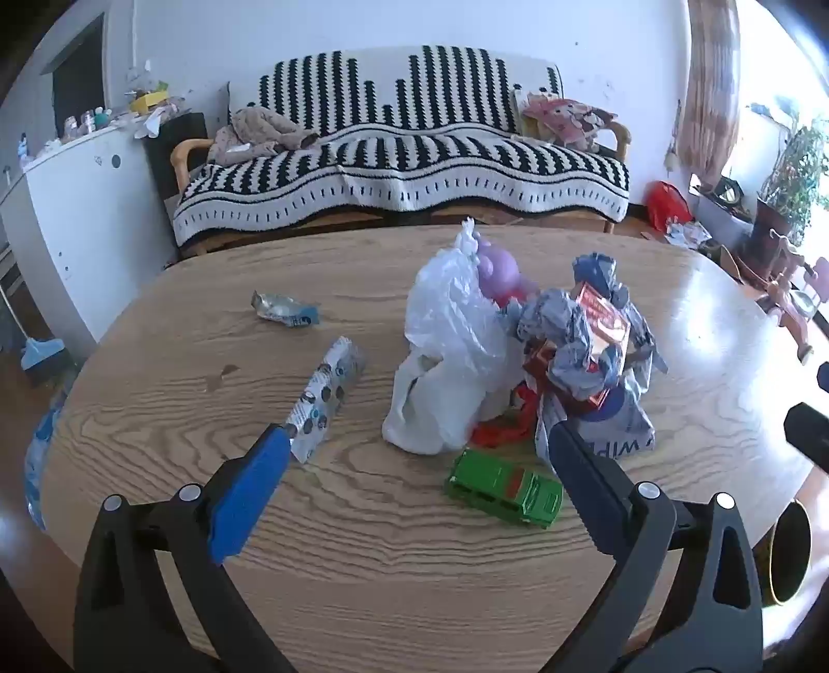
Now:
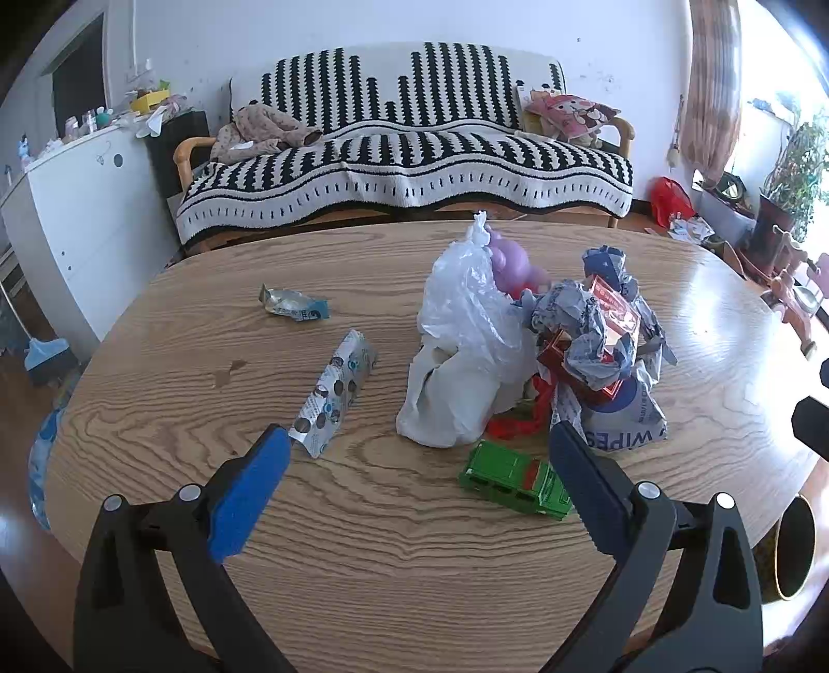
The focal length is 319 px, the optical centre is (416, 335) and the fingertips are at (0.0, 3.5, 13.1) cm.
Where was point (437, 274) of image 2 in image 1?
[421, 283]
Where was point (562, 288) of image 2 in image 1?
[548, 297]
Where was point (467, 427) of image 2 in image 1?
[451, 435]
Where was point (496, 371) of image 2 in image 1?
[479, 380]
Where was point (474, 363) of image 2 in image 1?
[457, 372]
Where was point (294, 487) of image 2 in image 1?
[282, 492]
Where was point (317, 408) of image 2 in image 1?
[304, 414]
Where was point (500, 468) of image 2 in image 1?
[484, 476]
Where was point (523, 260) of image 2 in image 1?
[511, 268]
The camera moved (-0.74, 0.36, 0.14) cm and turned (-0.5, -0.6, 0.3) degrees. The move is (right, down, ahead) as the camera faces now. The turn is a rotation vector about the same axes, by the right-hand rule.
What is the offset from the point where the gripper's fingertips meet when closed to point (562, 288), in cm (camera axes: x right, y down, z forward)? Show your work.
Match in image 1: (548, 297)
Lens distortion: too large to triangulate
Depth ≈ 17.2 cm
Right of the camera ≈ 8.6 cm
Down from the camera ≈ -2.8 cm
Offset = (right, down, depth) − fingertips = (8.6, -2.8, 17.2) − (0.0, 3.5, 13.1) = (8.6, -6.3, 4.1) cm
Would the fingertips close on that exact spot? no
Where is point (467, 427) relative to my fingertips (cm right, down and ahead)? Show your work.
Match in image 1: (451, 435)
Lens distortion: small
With the camera's turn undone = (451, 435) rotated by (0.5, 0.6, -0.3) degrees = (455, 432)
Shift in x = 455 − 467 = -12 px
Pixels from centre = 455 − 416 = 39 px
Depth = (focal length × move right − pixels from centre × move ahead) ÷ shift = (319 × (-0.74) − 39 × 0.14) ÷ (-12) = (-236.06 − 5.46) ÷ (-12) = -241.52 ÷ (-12) = 20.1 cm
Right of the camera ≈ 3.3 cm
Down from the camera ≈ 6.0 cm
Offset = (right, down, depth) − fingertips = (3.3, 6.0, 20.1) − (0.0, 3.5, 13.1) = (3.3, 2.5, 7.0) cm
Would the fingertips close on that exact spot? no
